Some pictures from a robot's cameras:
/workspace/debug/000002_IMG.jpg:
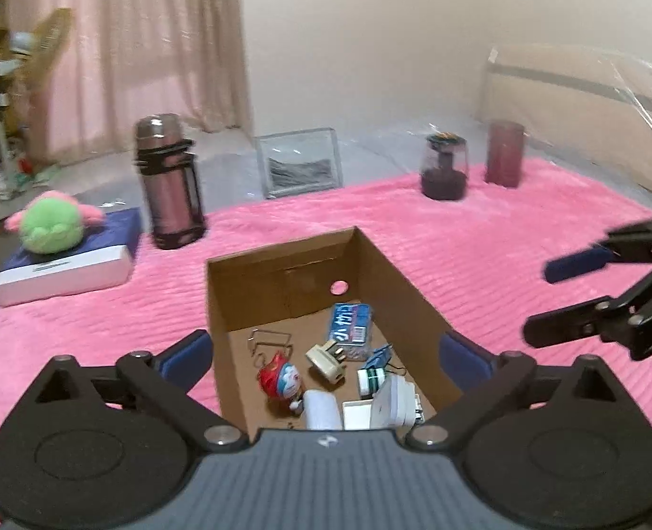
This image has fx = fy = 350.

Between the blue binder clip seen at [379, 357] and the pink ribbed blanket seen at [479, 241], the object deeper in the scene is the pink ribbed blanket.
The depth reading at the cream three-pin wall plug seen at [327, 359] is 40.1 centimetres.
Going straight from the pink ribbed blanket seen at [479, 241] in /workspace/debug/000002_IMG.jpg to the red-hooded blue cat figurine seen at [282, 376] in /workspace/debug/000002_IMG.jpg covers 48.8 centimetres.
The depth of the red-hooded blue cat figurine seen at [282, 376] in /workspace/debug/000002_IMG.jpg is 35.5 centimetres.
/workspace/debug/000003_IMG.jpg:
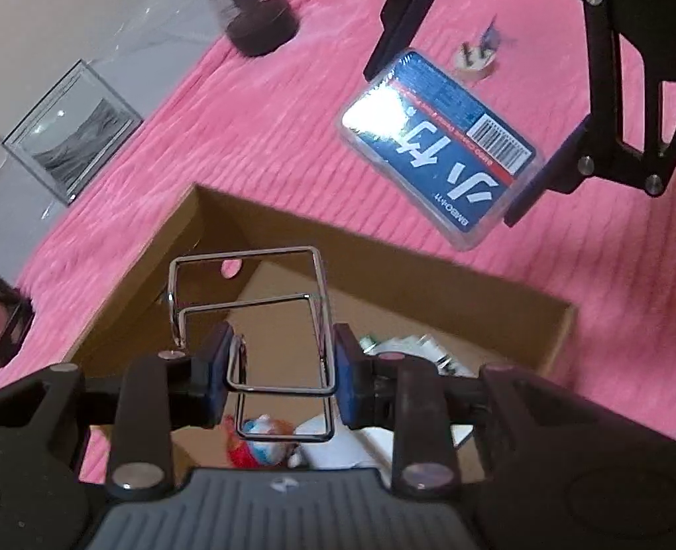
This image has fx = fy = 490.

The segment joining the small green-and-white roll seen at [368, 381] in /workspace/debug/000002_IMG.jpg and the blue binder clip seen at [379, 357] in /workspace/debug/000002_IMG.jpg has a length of 4.5 centimetres.
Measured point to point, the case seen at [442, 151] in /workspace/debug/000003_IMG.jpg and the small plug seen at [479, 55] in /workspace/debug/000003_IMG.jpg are 37.5 centimetres apart.
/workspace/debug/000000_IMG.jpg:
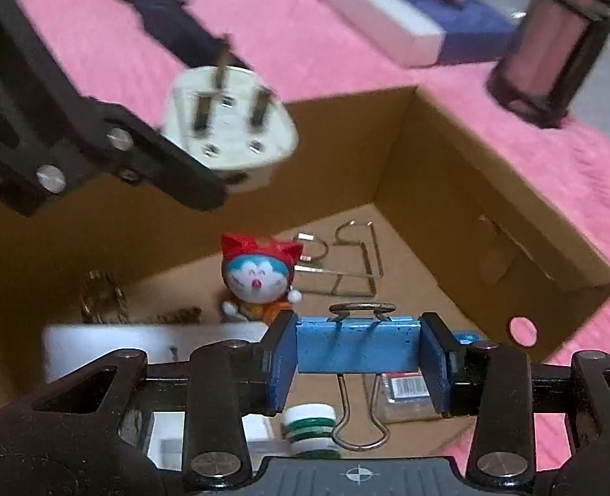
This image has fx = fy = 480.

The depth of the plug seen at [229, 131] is 15.5 centimetres.
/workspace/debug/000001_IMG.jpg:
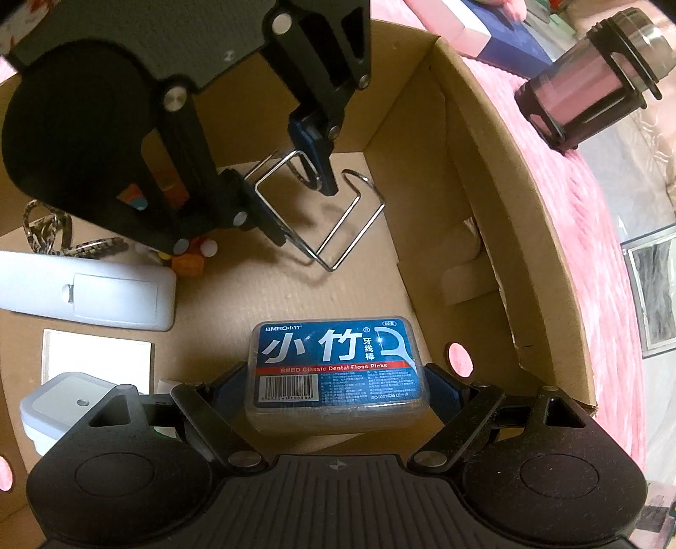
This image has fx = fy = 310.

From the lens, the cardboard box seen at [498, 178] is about 11.4 centimetres away.
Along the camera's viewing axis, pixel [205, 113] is 15.1 centimetres out.
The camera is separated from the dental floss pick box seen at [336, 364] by 11.4 centimetres.
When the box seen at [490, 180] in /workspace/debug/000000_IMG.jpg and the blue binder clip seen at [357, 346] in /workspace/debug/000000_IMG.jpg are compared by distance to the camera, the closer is the blue binder clip.
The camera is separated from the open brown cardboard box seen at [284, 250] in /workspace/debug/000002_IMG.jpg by 45.9 centimetres.
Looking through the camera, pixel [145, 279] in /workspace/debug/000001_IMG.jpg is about 15.6 centimetres away.
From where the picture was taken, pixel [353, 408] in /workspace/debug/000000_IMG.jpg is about 29.0 centimetres away.
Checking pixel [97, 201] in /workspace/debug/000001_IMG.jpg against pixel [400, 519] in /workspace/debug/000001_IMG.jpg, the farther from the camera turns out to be pixel [97, 201] in /workspace/debug/000001_IMG.jpg.
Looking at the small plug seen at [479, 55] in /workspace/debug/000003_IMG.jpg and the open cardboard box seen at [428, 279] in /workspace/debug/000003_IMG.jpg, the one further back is the small plug.
